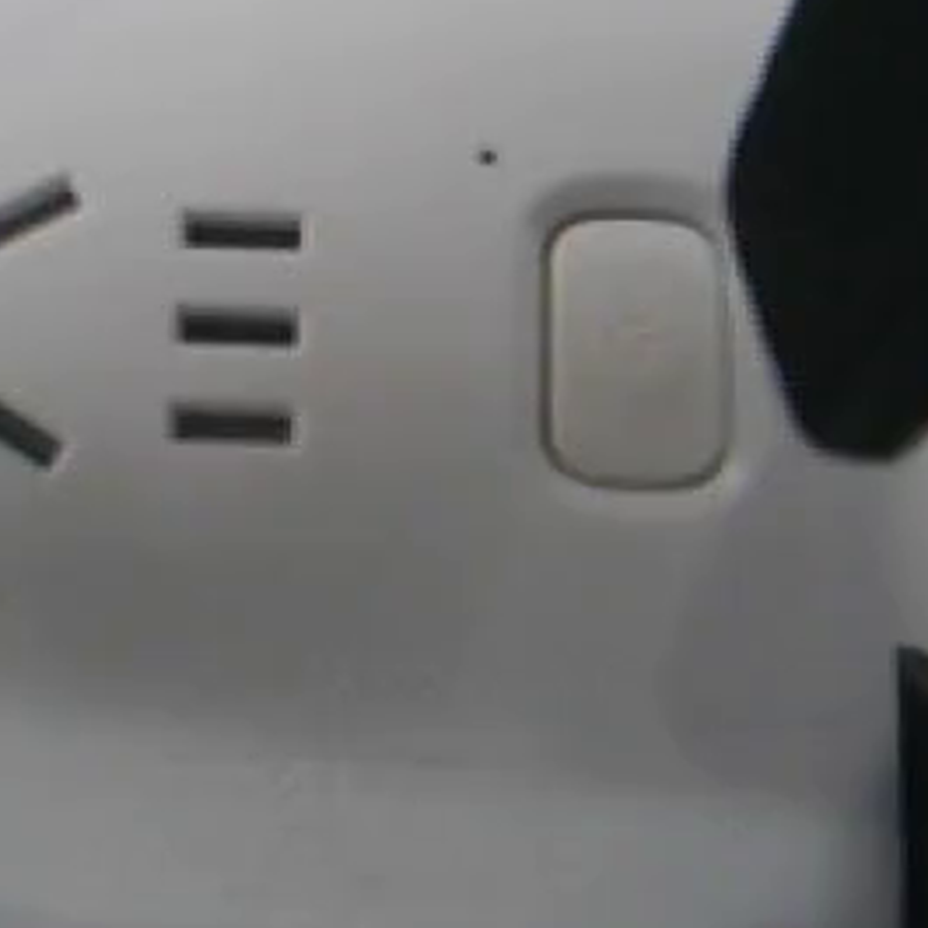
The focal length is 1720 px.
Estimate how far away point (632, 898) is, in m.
0.096
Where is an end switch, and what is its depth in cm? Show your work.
Position in the image: (639, 355)
Endpoints: (635, 218), (635, 488)
Apparent size = 488 − 218 = 270 px
Actual size ≈ 1.7 cm
Distance = focal length × actual size ÷ apparent size = 1720 × 1.7 ÷ 270 = 10.8 cm
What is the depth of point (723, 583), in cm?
10.0
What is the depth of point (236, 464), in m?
0.101
